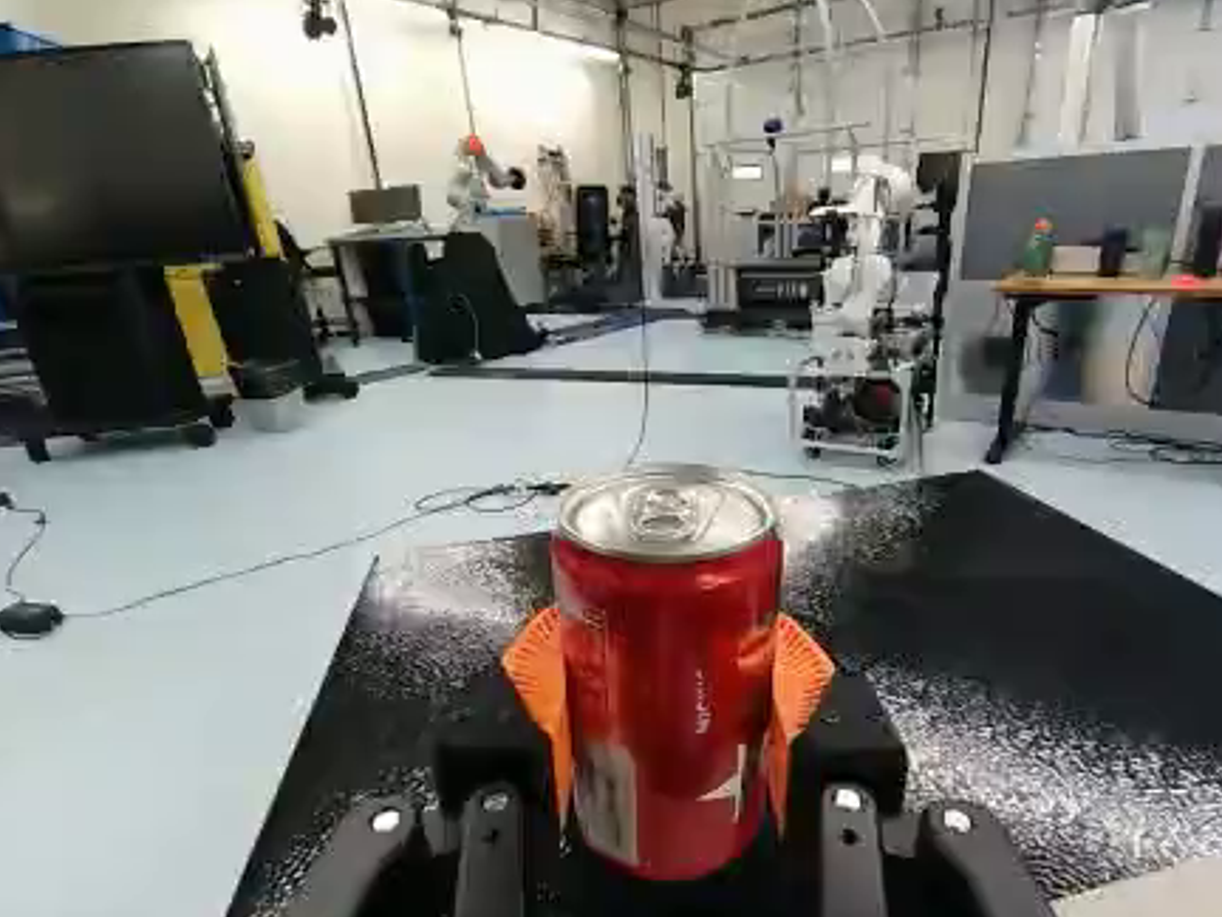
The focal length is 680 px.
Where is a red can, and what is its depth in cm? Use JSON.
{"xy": [691, 652], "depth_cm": 16.3}
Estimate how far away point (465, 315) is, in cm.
533.8
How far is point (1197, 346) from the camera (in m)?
2.831
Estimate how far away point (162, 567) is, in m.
2.267
